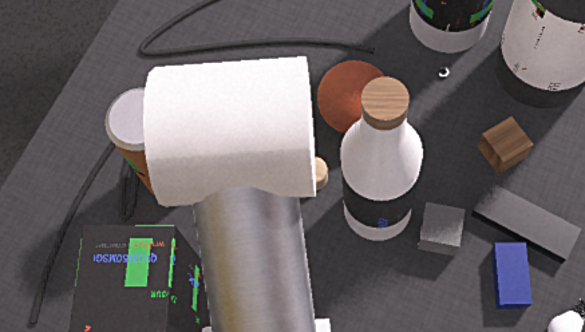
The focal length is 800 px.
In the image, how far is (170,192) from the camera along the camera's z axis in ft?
1.243

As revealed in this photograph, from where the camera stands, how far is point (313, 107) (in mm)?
751

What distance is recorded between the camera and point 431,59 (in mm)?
759

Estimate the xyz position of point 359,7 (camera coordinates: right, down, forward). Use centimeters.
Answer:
(6.7, -15.8, 78.5)

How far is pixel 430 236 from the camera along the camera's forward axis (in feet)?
2.186

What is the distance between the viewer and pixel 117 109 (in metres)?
0.617

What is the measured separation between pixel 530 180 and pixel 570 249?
74 millimetres

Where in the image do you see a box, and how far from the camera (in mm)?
(138, 307), 532 mm

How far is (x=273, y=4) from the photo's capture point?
31.25 inches

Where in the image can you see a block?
(526, 222)

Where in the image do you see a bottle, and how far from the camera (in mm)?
[380,162], 550 mm

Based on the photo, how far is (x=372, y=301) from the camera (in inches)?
26.95

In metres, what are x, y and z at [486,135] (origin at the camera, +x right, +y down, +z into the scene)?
(0.171, -0.026, 0.694)

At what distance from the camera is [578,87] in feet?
2.314
